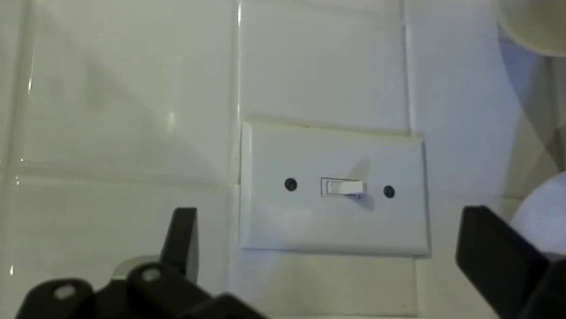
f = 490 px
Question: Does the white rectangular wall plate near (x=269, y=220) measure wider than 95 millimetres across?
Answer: No

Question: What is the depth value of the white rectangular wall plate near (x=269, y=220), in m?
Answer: ~0.26 metres

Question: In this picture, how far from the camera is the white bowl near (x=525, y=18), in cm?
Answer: ~29 centimetres

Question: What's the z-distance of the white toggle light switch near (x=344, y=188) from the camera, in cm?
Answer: ~27 centimetres

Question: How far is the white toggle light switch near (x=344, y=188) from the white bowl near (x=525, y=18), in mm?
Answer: ~154 millimetres

